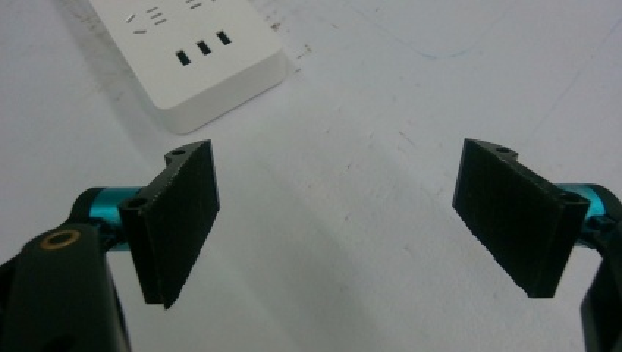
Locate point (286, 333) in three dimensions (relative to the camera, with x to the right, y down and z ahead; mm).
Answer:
(-12, 81, 162)

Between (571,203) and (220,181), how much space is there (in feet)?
0.545

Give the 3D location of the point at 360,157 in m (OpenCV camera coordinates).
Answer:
(0.031, -0.011, 0.202)

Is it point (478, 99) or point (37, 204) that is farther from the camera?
point (478, 99)

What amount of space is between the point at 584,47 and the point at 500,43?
0.212 ft

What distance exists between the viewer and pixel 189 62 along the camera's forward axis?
7.47 inches

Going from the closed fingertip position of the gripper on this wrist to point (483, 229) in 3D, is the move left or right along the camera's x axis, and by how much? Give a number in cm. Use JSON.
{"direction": "right", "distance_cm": 4.4}

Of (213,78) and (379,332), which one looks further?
(213,78)

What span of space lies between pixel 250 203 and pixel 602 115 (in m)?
0.247

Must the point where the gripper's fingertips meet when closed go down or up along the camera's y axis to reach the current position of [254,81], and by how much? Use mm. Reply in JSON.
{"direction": "up", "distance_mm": 66}

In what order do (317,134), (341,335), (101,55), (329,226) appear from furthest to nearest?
(101,55) > (317,134) > (329,226) > (341,335)

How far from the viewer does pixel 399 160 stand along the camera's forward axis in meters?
0.201

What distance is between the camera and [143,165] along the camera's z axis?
19.5 cm

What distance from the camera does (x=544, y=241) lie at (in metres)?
0.075

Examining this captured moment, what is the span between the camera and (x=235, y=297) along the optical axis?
168 mm

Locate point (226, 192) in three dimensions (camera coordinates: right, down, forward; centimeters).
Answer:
(-5.0, 1.0, 19.0)

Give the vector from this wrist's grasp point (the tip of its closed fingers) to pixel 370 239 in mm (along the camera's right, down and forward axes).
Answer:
(25, 30, 69)

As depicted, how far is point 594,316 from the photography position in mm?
62

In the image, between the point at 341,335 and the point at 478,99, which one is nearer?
the point at 341,335

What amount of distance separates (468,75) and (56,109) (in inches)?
11.19

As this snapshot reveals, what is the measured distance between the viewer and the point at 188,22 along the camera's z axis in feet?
0.662

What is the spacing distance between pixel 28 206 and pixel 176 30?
0.136 m

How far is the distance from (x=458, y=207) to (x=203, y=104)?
0.491 ft

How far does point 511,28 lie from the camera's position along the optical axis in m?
0.249

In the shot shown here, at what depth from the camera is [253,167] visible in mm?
197

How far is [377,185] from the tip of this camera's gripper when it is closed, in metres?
0.088

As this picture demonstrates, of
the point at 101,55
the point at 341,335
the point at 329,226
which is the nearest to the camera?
the point at 341,335
